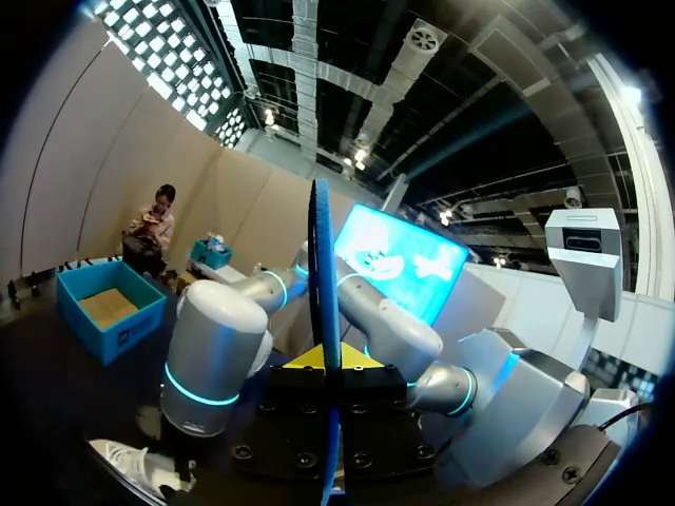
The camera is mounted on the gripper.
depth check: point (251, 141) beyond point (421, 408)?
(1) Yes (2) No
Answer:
(1) Yes
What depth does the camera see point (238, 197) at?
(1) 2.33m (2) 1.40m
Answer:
(1) 2.33m
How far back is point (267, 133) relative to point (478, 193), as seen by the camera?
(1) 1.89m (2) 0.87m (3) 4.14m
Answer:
(1) 1.89m
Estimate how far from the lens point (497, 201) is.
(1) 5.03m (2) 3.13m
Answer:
(1) 5.03m
